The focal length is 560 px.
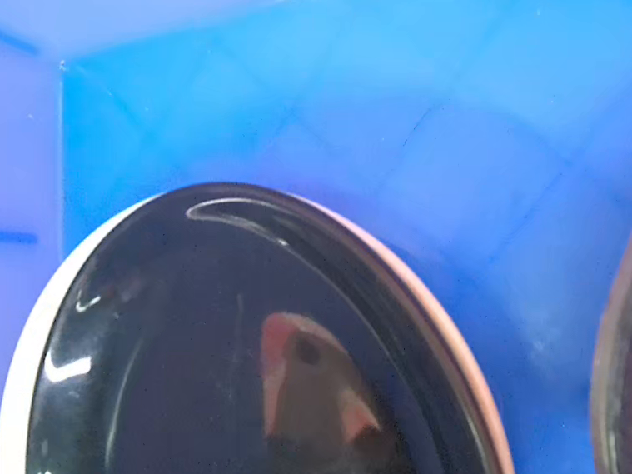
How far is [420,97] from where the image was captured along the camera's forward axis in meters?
0.15

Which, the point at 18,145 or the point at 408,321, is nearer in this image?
the point at 408,321

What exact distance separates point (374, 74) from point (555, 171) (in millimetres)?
54

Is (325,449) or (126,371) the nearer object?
(325,449)

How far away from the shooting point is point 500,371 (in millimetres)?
133

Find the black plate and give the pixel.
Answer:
(246, 467)

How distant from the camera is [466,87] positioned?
0.14 metres

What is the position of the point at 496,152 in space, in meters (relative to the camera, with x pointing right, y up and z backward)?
(0.046, 0.020, -0.138)

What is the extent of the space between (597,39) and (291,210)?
0.08 m

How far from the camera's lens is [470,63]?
0.467 feet

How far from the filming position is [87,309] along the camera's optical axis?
151 millimetres

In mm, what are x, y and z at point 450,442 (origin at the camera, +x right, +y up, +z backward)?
(25, -35, -97)

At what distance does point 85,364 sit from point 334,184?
0.08 metres

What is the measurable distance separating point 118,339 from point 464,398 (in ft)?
0.30

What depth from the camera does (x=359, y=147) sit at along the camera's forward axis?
15.6cm

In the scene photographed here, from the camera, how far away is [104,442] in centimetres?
15.1

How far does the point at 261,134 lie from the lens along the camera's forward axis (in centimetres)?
17.1

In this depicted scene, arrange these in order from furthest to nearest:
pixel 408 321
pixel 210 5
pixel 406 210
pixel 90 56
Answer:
1. pixel 90 56
2. pixel 210 5
3. pixel 406 210
4. pixel 408 321
